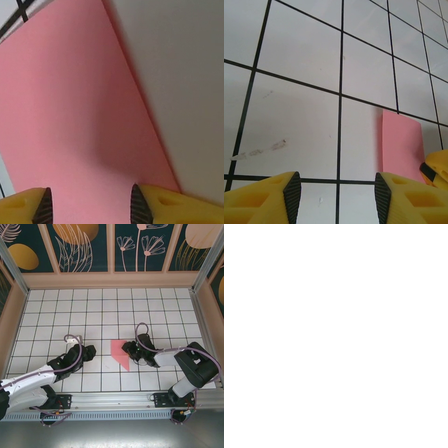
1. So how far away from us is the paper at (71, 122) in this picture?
11.4 centimeters
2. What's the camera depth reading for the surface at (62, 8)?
9.9 centimeters
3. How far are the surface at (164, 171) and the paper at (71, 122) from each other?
4.1 centimeters
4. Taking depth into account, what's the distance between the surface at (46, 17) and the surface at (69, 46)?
1.5 centimeters
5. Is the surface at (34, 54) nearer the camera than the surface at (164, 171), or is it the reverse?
The surface at (164, 171)
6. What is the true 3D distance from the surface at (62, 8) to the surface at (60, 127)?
4.6 centimeters
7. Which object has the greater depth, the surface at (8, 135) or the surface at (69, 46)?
The surface at (8, 135)
